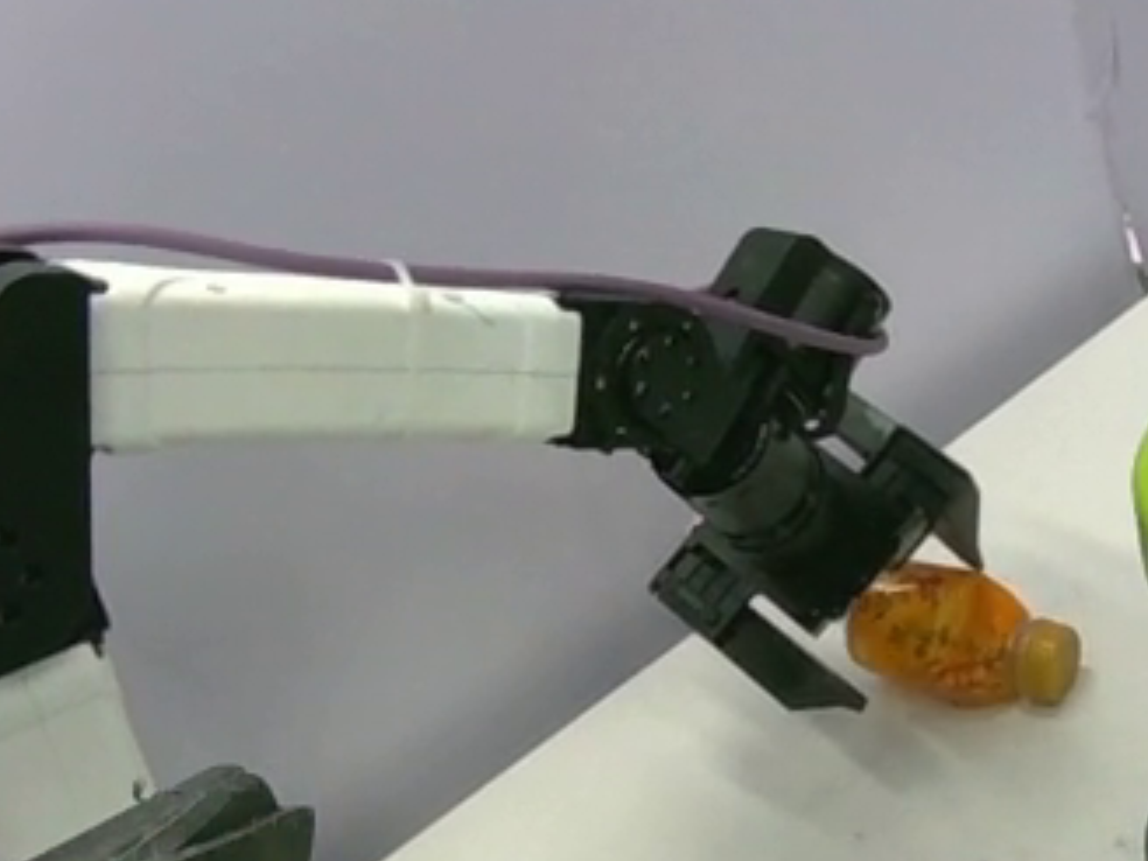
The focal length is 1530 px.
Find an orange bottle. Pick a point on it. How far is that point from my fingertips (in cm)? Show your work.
Where the fingertips would meet: at (721, 804), depth: about 14.9 cm
Orange bottle: at (943, 635), depth: about 77.2 cm
Ahead = object depth - fingertip depth = 77.2 - 14.9 = 62.3 cm
Right of the fingertips: about 10.0 cm
Down from the fingertips: about -0.9 cm
Straight-line distance = sqrt(ahead^2 + right^2 + down^2) = sqrt(62.3^2 + 10.0^2 + (-0.9)^2) = 63.1 cm
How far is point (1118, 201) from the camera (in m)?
1.060
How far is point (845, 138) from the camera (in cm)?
92.6
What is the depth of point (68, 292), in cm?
45.4
